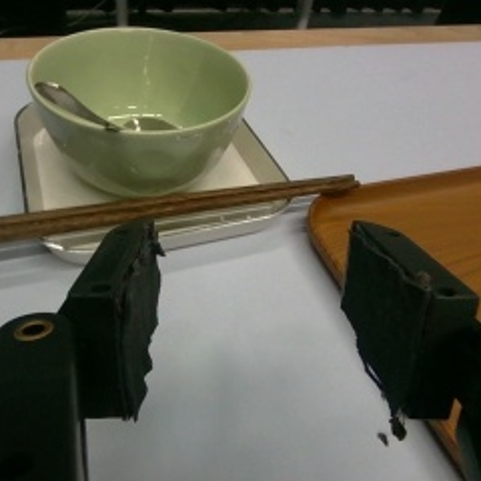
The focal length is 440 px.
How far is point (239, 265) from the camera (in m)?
0.235
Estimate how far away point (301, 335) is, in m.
0.209
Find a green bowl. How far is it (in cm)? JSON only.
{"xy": [139, 73], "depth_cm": 28.7}
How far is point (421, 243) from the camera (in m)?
0.256
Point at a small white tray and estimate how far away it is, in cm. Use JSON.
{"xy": [57, 189], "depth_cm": 26.0}
